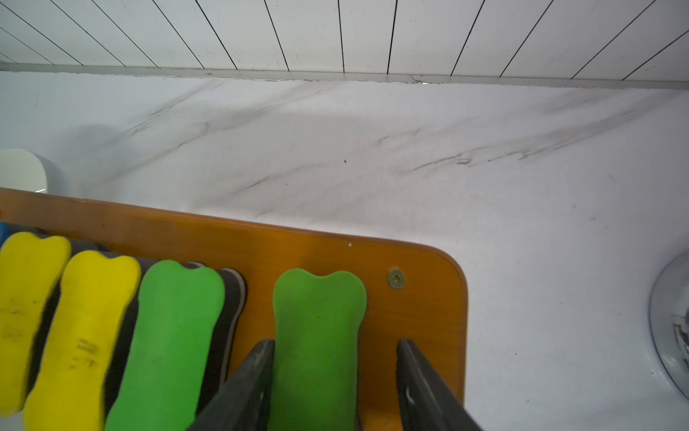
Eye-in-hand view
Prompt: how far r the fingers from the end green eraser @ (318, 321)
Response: It's 0.6 inches.

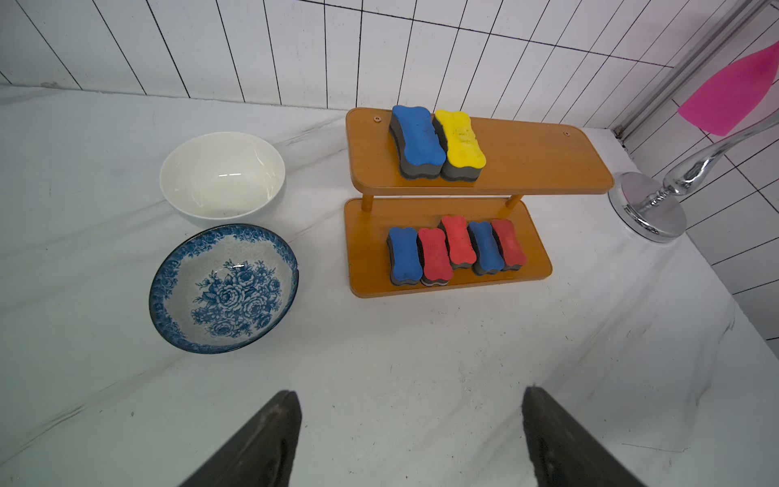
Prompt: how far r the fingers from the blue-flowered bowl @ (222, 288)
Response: It's 10.6 inches.

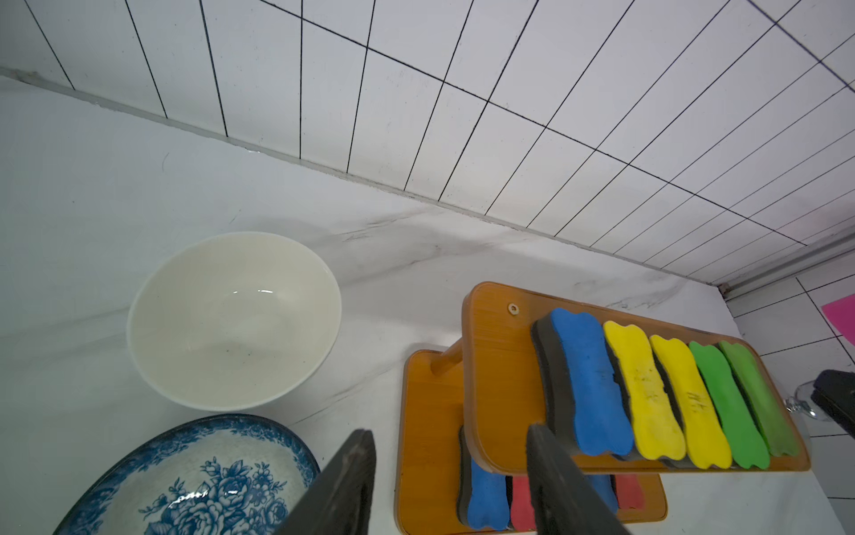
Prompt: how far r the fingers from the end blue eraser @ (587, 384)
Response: It's 3.8 inches.

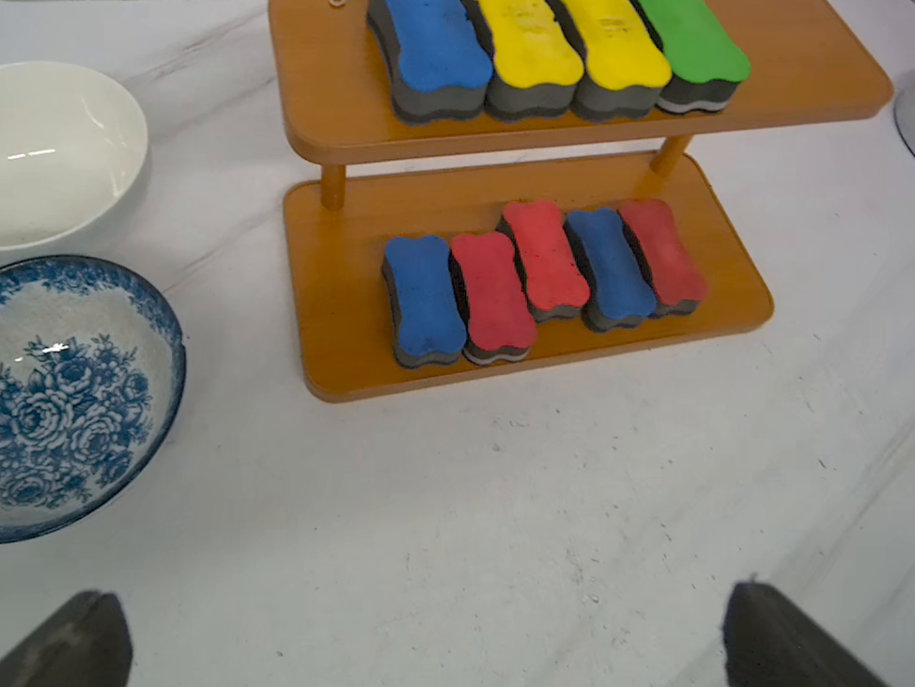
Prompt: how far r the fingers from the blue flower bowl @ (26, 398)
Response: It's 10.8 inches.

